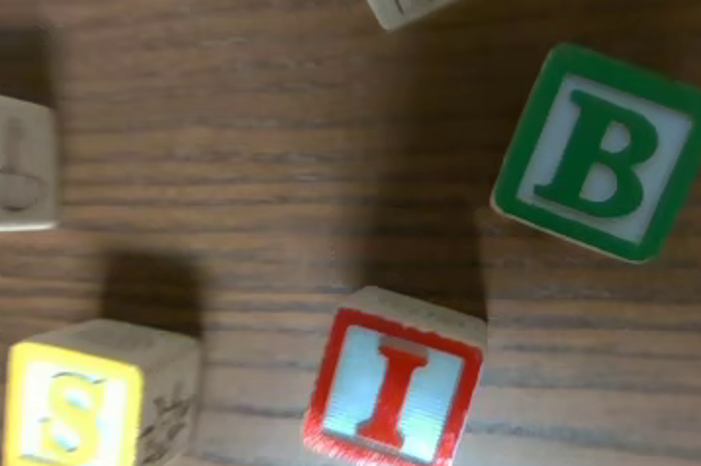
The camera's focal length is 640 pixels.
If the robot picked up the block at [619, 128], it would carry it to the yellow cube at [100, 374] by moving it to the left in the frame.
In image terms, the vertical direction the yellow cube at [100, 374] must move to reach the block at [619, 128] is up.
